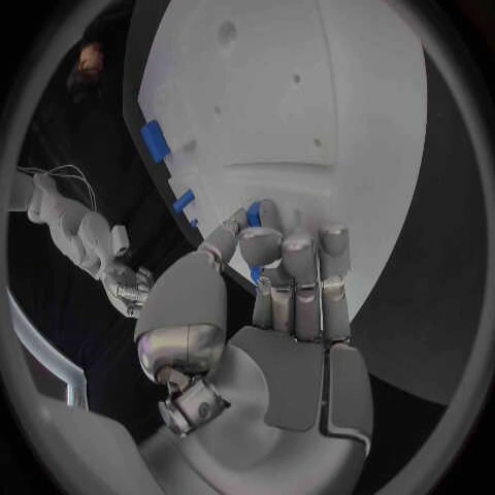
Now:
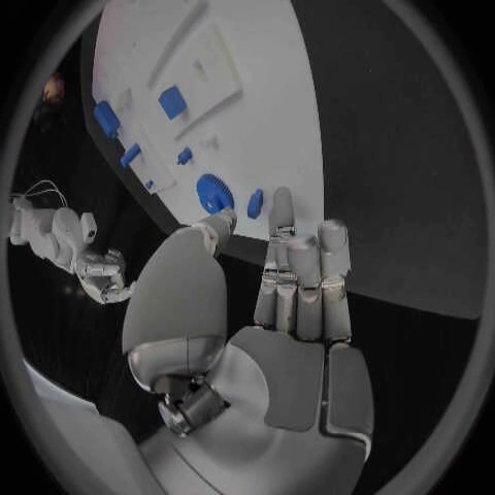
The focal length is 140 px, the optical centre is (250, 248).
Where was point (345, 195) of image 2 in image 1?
[367, 322]
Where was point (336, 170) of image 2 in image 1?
[367, 311]
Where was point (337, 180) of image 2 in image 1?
[365, 315]
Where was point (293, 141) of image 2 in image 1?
[347, 290]
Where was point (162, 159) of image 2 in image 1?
[216, 217]
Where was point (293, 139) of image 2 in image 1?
[348, 289]
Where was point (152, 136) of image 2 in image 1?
[211, 195]
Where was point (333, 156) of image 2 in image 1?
[369, 305]
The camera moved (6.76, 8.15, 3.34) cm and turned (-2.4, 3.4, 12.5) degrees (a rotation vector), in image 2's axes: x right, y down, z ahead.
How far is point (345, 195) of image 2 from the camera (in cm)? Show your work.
Match in image 1: (367, 322)
Lens distortion: too large to triangulate
Depth by eye: about 11.7 cm
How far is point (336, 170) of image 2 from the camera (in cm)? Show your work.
Match in image 1: (367, 311)
Lens distortion: too large to triangulate
Depth by eye: about 10.6 cm
